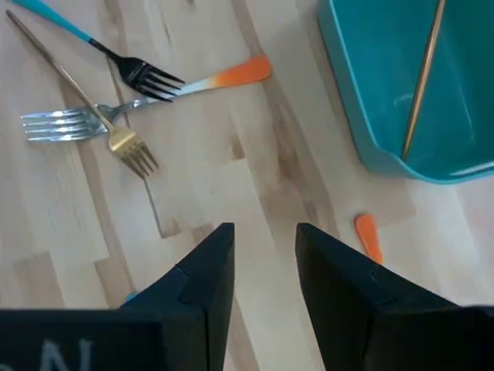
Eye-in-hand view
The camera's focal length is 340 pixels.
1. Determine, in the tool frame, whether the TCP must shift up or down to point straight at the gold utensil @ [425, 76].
up
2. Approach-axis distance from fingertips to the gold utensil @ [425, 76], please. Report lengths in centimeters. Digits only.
20
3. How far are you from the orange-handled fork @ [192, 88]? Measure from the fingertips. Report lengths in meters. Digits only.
0.21
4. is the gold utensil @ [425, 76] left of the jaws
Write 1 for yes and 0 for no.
0
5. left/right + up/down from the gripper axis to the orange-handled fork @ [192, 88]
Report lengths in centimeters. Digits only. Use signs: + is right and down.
-5, -3
